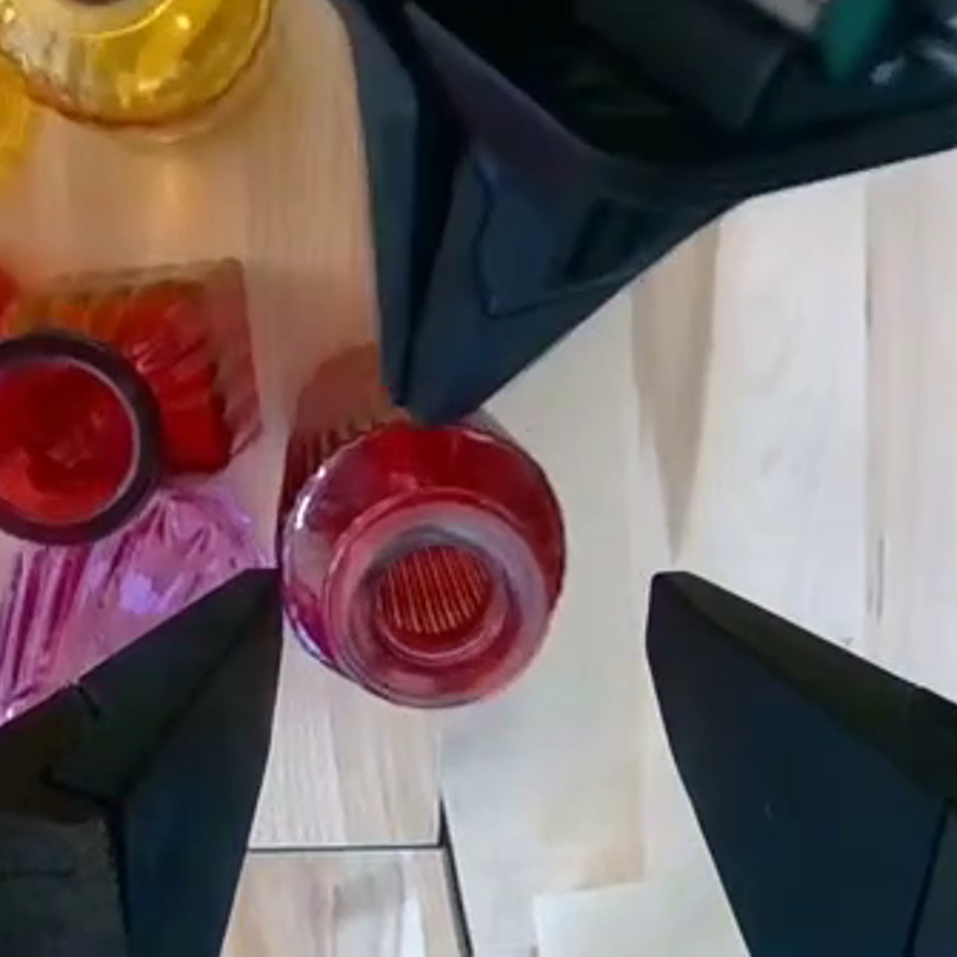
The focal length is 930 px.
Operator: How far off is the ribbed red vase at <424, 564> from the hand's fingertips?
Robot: The straight-line distance between the gripper tips and the ribbed red vase at <424, 564> is 4.2cm.
